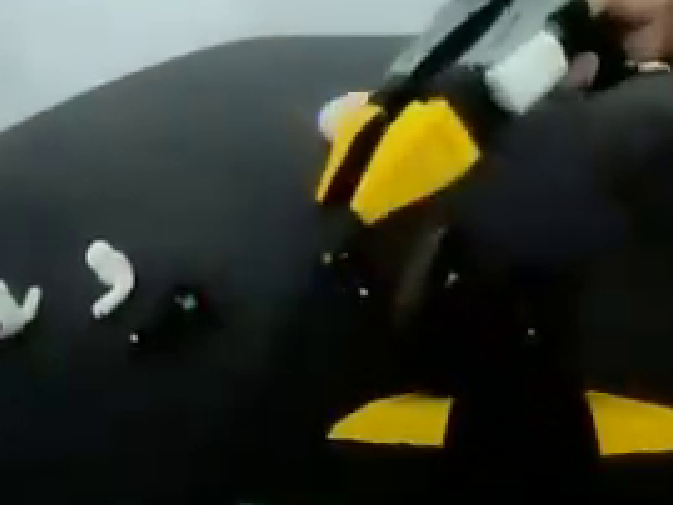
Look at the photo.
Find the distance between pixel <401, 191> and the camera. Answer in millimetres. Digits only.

184

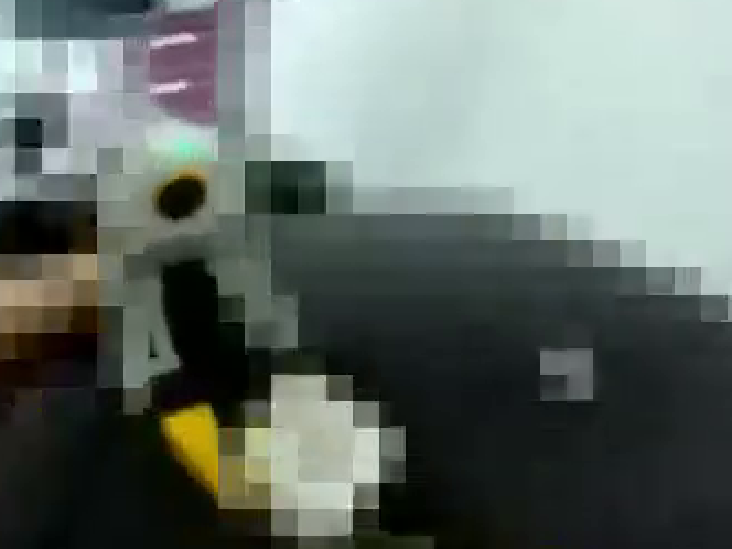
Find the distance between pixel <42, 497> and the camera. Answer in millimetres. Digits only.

155

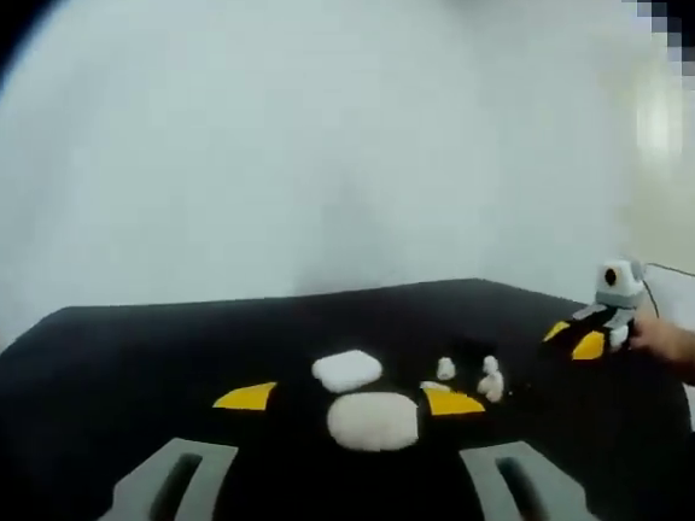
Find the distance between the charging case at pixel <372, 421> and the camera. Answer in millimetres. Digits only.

126

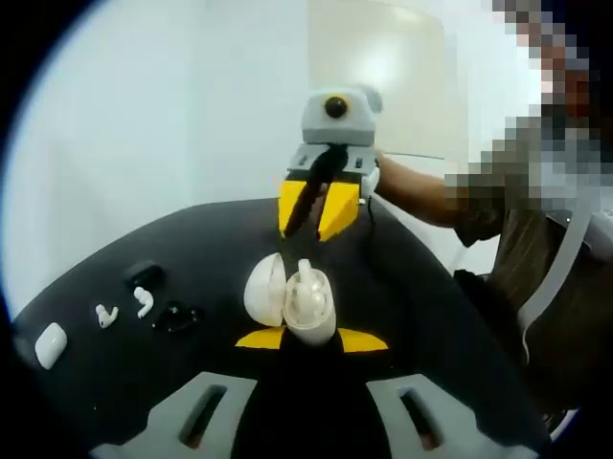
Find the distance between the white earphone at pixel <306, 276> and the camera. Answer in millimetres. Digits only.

100

